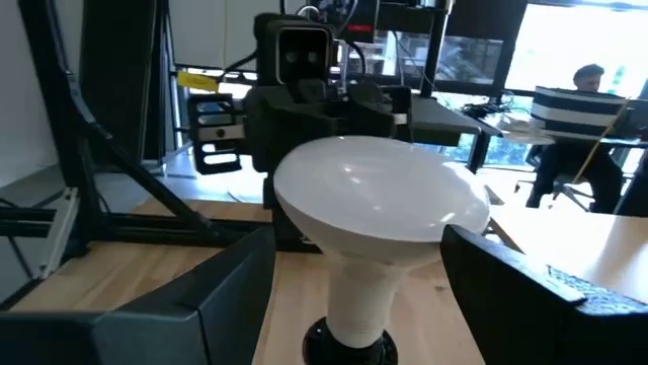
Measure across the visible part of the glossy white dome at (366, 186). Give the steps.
Physical size: about 9.0 cm
Edges: (276, 172), (488, 205)
Apparent size = sqrt((488 - 276)^2 + (205 - 172)^2) = 215 px
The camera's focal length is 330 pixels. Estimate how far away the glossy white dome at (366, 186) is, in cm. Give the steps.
Distance from the camera = focal length * physical size / apparent size = 330 * 9.0 / 215 = 13.8 cm
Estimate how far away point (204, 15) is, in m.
2.43
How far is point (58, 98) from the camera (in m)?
0.50
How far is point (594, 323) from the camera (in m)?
0.05
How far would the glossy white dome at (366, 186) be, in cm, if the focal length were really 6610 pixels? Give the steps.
Distance from the camera = focal length * physical size / apparent size = 6610 * 9.0 / 215 = 276.7 cm
